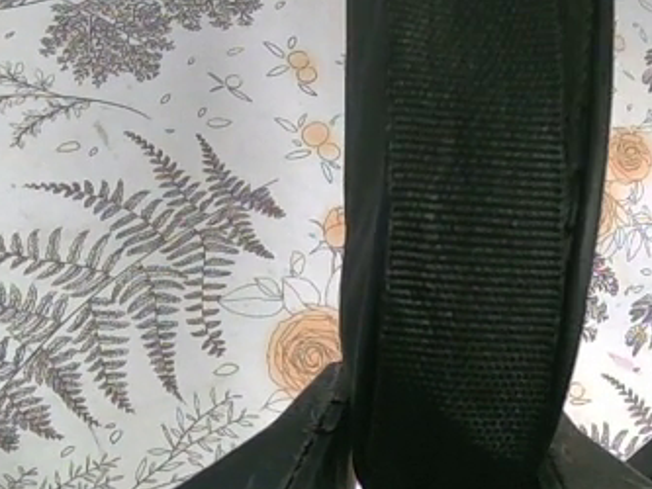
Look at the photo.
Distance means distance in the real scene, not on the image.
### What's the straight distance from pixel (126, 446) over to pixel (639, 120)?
Taking depth into account, pixel (126, 446) and pixel (639, 120) are 28 centimetres apart.

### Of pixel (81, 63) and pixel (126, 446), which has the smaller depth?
Depth-wise, of pixel (81, 63) and pixel (126, 446), the nearer is pixel (126, 446).

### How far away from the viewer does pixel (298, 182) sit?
In this image, the depth of pixel (298, 182) is roughly 33 centimetres.

